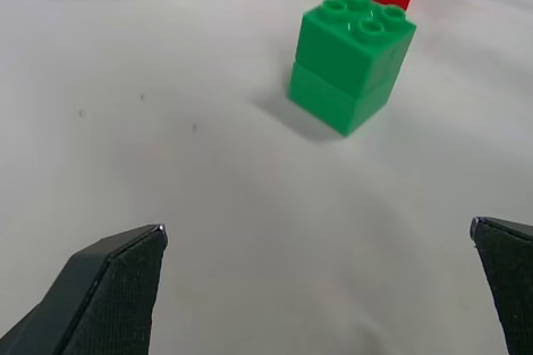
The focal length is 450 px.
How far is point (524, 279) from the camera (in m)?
0.081
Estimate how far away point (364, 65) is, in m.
0.155
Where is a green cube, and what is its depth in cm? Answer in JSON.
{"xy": [355, 40], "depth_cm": 15.5}
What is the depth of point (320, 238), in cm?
14.5
